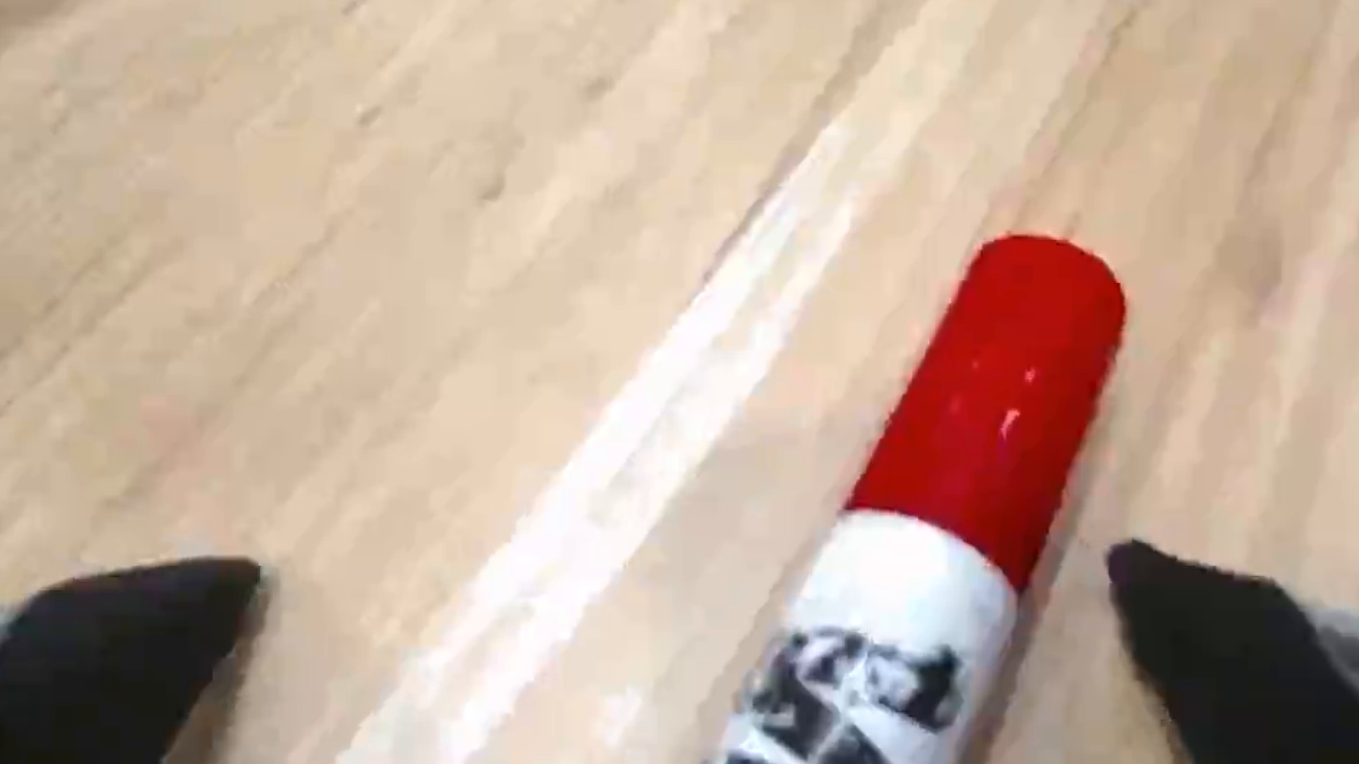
From the camera, how far is the red cap at (x=996, y=407)?
0.119 meters

Looking at the picture, what's the actual width of the red cap at (x=996, y=407)?
0.016 meters

